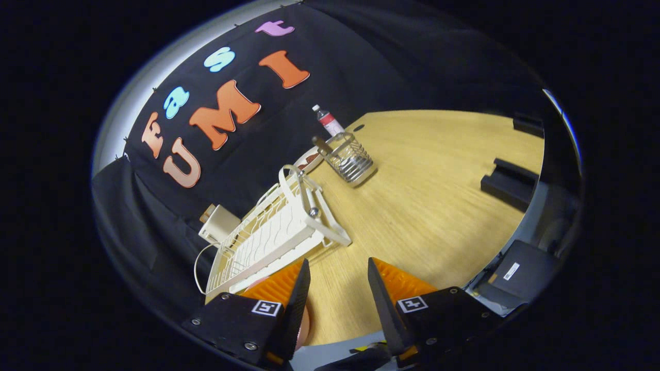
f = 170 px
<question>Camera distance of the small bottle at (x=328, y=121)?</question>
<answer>approximately 59 centimeters</answer>
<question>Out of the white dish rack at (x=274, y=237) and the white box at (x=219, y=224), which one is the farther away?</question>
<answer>the white box</answer>
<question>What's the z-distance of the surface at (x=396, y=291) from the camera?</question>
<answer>approximately 8 centimeters</answer>
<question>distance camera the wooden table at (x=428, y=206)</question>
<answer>approximately 18 centimeters</answer>
